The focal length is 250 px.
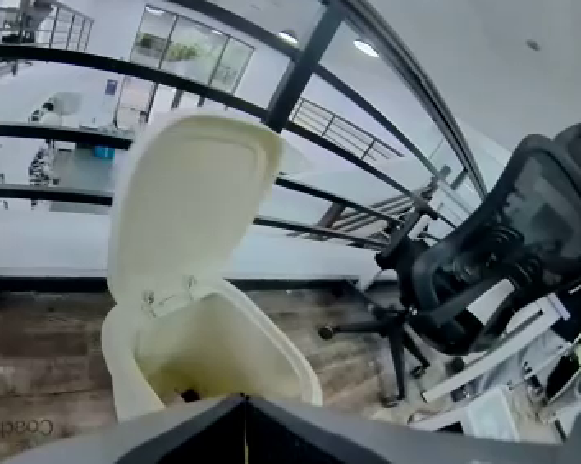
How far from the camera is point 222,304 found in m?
0.357

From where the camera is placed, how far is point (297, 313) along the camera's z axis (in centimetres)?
100.1

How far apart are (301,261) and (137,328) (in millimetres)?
954

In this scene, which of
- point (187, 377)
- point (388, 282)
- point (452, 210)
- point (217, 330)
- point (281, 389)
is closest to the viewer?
point (281, 389)

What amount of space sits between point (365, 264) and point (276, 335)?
4.034ft

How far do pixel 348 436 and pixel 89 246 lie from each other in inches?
31.40

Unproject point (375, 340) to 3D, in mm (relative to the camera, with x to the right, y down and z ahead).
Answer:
(437, 521, 1166)

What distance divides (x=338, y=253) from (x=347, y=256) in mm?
55

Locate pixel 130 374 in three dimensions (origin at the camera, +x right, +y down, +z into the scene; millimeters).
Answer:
(-155, 140, 185)

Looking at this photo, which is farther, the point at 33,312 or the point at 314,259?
the point at 314,259

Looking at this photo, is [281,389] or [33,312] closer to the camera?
[281,389]

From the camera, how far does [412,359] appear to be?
4.031 feet

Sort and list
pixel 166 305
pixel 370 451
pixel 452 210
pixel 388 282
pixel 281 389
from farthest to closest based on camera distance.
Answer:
pixel 388 282 → pixel 452 210 → pixel 281 389 → pixel 166 305 → pixel 370 451

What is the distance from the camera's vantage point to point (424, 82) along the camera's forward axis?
0.827m

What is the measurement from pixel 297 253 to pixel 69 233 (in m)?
0.946

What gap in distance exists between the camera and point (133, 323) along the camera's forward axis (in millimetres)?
231

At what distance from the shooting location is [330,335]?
955 millimetres

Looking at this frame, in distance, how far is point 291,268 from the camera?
42.63 inches

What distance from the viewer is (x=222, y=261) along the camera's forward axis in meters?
0.340

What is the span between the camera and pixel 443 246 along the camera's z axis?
2.548 ft

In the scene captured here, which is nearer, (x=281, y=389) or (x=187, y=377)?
(x=281, y=389)

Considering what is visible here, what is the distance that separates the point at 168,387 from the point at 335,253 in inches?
44.85

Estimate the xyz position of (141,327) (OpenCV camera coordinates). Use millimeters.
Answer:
(-176, 112, 247)
